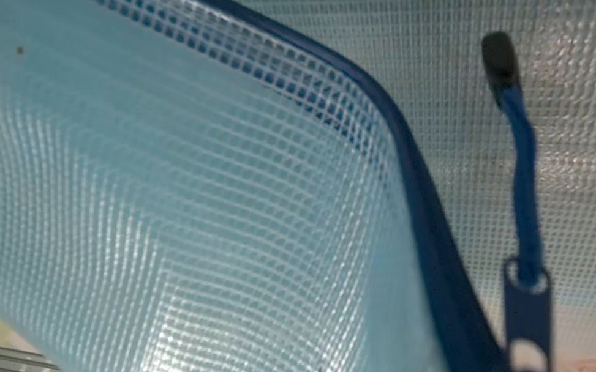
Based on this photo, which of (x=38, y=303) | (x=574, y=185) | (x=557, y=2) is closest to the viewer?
(x=557, y=2)

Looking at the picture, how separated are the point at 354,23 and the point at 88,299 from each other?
0.13 meters

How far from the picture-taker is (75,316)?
17.1cm

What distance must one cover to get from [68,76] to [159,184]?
0.03 meters

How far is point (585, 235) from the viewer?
14.0 cm

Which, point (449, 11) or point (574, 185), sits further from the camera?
point (574, 185)

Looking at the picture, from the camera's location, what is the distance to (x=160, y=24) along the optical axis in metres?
0.10

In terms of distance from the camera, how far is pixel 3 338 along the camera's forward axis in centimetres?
37.1

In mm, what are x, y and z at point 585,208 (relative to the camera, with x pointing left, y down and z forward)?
(-102, 8, 131)

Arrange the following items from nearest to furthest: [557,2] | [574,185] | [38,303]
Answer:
1. [557,2]
2. [574,185]
3. [38,303]

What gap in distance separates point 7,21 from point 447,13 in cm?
11.2

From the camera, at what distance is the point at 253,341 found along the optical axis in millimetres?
140

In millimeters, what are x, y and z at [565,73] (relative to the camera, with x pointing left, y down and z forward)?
(-74, -29, 102)

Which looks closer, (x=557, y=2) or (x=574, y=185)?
(x=557, y=2)

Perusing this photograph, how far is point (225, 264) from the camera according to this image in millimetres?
132

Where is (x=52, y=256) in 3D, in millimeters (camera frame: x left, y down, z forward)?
(82, 22, 161)

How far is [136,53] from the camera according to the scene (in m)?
0.11

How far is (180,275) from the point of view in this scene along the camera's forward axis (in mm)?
142

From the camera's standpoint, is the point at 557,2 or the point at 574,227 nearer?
the point at 557,2

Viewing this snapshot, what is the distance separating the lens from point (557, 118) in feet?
0.36

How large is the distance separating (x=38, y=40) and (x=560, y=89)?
0.459 ft

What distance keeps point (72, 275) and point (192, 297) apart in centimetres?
4.7
